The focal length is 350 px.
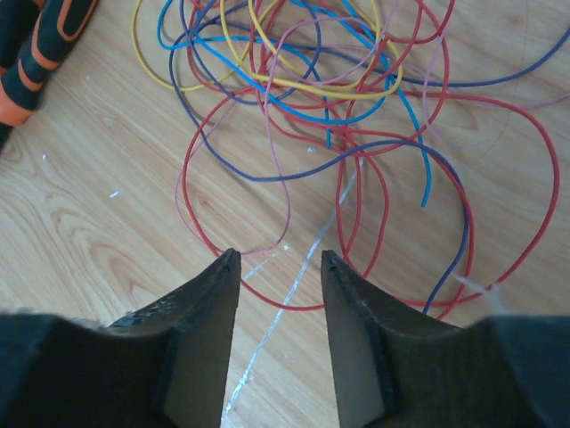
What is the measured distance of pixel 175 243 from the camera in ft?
0.66

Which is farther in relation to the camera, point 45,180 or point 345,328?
point 45,180

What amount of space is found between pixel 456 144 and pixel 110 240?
20.2cm

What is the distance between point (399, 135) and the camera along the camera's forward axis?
0.16 meters

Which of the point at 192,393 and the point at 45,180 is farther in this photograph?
the point at 45,180

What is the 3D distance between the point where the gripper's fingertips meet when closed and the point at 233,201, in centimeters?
5.5

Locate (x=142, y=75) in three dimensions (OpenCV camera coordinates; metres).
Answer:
(-0.088, -0.085, 0.216)

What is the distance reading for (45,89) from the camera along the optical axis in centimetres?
23.5

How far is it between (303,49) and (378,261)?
0.12m

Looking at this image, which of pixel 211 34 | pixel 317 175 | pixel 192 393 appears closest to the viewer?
pixel 192 393

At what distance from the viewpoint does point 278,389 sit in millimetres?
180

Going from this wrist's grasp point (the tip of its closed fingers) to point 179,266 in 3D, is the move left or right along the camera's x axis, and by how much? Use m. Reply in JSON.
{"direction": "left", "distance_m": 0.053}

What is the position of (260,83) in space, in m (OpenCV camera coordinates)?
(-0.012, -0.071, 0.192)

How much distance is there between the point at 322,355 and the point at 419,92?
0.461ft

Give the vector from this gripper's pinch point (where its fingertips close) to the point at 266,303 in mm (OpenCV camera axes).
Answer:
(-2, 29, 36)

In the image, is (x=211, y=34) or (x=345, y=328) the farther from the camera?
(x=211, y=34)

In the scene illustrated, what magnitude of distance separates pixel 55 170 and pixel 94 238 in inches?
2.22

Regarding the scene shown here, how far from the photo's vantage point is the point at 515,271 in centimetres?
15.5

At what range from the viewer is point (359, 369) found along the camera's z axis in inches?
2.93

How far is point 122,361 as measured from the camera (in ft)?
0.16

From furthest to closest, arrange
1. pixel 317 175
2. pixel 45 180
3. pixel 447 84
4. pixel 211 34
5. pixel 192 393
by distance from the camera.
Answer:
pixel 45 180 → pixel 211 34 → pixel 317 175 → pixel 447 84 → pixel 192 393

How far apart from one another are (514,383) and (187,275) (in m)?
0.18

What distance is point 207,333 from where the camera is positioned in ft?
0.28

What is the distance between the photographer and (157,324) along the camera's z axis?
71 millimetres

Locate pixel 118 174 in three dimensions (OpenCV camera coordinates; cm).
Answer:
(-10.2, -2.3, 21.5)

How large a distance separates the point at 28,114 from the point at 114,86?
2.56 inches

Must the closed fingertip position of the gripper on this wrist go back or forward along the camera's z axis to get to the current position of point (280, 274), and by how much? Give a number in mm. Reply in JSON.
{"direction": "forward", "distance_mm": 35}
